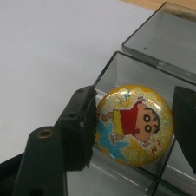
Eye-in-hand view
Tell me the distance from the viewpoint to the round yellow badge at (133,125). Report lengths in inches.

3.4

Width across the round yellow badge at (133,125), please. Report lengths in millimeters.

35

